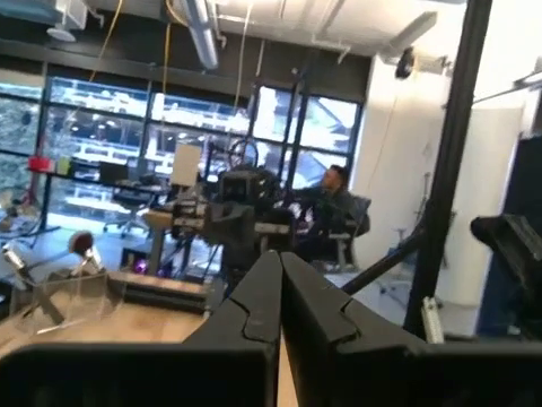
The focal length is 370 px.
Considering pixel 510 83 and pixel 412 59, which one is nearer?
pixel 510 83

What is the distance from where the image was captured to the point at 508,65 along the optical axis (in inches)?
135.79

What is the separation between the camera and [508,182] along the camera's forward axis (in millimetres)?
2843

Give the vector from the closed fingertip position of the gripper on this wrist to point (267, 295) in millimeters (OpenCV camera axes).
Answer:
(-4, -1, -34)

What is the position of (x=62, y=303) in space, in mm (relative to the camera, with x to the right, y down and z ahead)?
(-334, 160, 560)

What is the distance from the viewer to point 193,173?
2214 millimetres

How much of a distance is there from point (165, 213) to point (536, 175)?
2.466 meters

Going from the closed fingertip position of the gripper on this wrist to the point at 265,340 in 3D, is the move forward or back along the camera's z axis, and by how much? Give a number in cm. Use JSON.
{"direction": "back", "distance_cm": 5.1}

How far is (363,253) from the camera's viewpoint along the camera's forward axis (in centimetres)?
430.5

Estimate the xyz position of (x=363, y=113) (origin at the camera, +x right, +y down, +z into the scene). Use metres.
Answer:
(1.058, -1.040, 4.322)

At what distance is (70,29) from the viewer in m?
4.215

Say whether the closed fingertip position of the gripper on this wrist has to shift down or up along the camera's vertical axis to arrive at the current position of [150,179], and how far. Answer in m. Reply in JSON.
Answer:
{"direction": "up", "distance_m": 0.293}

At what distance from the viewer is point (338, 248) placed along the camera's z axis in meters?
3.197

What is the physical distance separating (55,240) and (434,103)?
450.4 cm

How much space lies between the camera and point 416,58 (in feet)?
13.578

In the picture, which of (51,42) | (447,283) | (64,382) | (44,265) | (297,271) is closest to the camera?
(64,382)

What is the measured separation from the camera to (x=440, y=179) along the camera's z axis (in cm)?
72.6

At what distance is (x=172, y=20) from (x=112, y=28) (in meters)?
0.748

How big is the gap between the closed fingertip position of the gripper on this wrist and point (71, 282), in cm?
58.0

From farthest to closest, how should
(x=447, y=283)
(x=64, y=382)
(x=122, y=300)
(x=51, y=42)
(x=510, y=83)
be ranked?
(x=51, y=42), (x=447, y=283), (x=510, y=83), (x=122, y=300), (x=64, y=382)

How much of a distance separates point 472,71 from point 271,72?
157.83 inches

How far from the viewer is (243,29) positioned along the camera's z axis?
169.28 inches

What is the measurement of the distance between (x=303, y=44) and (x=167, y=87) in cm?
171.4

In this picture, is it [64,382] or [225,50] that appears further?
[225,50]

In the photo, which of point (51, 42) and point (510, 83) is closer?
point (510, 83)

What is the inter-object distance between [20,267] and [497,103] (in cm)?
427.8

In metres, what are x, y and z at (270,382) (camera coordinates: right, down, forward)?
(0.000, 0.018, 0.037)
